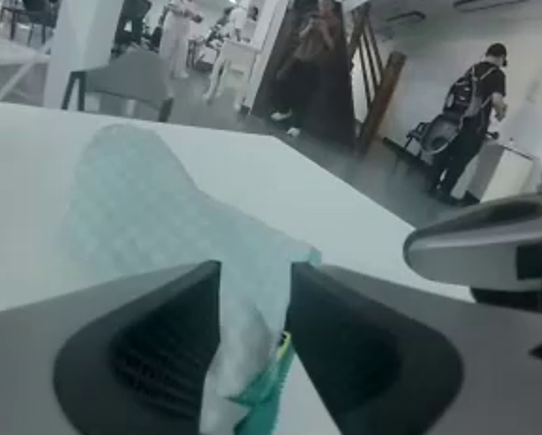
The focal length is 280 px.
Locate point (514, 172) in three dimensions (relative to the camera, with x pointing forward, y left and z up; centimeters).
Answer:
(211.7, -215.5, 25.3)

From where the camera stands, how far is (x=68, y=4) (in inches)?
34.68

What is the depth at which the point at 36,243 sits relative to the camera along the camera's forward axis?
162 mm

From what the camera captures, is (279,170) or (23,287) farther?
(279,170)

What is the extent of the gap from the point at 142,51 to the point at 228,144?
1194 mm

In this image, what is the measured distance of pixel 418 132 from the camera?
3667 millimetres

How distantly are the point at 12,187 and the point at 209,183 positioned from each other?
8.09 inches

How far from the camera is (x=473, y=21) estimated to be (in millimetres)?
2902

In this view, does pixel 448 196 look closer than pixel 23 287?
No

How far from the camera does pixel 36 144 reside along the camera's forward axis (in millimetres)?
243

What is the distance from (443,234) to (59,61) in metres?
1.587

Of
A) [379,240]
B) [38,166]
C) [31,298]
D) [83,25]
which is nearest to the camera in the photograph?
[31,298]

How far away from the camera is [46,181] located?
0.210 metres

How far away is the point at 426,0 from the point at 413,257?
5.154m

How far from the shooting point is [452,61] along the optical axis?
11.074ft

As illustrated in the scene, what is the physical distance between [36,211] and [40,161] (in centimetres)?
8.3

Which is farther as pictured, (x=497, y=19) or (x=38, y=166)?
(x=497, y=19)

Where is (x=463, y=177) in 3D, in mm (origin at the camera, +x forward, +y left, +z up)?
(2750, -2052, 311)

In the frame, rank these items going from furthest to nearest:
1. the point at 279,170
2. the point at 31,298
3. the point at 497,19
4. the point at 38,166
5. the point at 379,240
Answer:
the point at 497,19, the point at 279,170, the point at 379,240, the point at 38,166, the point at 31,298

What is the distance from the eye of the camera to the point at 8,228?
157 millimetres

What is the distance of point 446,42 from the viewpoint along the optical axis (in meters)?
3.463

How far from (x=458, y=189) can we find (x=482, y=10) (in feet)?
8.441

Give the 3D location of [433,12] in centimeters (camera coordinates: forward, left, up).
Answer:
(360.6, -287.1, 323.3)
